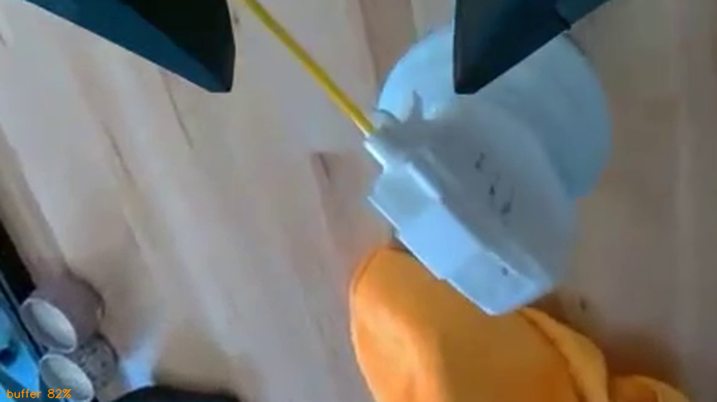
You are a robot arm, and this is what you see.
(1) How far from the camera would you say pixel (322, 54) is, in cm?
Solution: 33.1 cm
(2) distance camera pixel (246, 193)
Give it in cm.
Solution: 40.2 cm
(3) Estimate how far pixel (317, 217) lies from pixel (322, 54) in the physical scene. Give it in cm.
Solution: 11.7 cm
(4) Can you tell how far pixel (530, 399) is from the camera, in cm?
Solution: 34.9 cm
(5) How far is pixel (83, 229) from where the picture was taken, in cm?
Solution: 48.0 cm
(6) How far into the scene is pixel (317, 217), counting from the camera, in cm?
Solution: 39.2 cm
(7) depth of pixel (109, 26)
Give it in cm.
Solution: 7.7 cm
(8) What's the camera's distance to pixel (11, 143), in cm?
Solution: 45.9 cm
